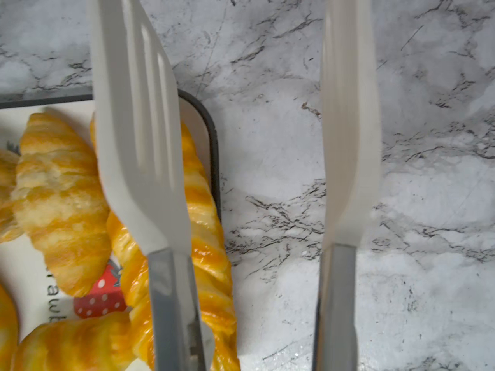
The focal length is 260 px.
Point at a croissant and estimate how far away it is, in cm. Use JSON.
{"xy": [60, 209], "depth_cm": 19.3}
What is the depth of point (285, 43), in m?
0.217
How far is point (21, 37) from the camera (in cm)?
24.3
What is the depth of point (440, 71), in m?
0.205
